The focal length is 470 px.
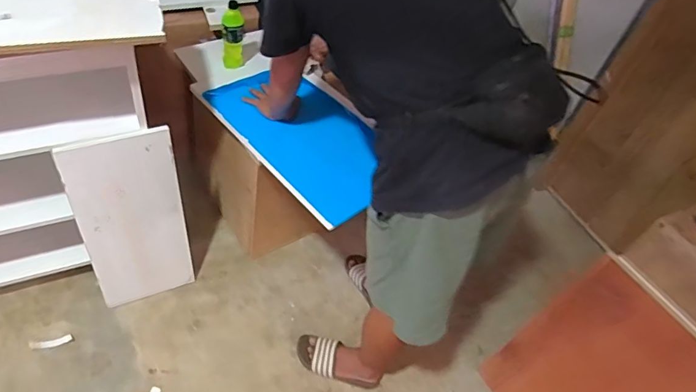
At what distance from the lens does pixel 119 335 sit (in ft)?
4.68

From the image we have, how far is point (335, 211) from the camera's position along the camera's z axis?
113.9 cm

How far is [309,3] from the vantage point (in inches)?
35.36

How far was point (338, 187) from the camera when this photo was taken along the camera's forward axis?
121.6cm

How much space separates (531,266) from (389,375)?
0.74m

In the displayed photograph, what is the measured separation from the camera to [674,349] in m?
1.12

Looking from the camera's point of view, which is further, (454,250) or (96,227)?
(96,227)

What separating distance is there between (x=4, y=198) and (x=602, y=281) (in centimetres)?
163.9

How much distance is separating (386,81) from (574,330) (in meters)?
0.86

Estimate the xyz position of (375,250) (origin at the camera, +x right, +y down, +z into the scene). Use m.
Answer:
(0.056, 0.119, 1.063)

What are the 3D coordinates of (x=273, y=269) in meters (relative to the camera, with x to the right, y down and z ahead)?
(-0.280, 0.264, 1.698)

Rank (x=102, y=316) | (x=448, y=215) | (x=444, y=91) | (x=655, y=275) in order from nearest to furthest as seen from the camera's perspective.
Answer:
(x=444, y=91)
(x=448, y=215)
(x=655, y=275)
(x=102, y=316)

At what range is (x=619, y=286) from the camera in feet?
3.93

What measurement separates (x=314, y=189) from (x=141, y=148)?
1.576ft

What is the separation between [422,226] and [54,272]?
130.9 centimetres

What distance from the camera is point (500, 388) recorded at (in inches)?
59.47

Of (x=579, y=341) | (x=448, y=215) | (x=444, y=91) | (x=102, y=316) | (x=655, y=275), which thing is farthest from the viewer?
(x=102, y=316)

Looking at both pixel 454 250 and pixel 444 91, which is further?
pixel 454 250

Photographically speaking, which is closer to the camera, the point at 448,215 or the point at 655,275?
the point at 448,215

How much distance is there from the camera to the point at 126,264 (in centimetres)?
137.6

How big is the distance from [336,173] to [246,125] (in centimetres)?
28.7

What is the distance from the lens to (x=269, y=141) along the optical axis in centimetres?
125.1

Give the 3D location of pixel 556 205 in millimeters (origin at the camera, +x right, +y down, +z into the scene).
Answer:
(884, 32, 2153)
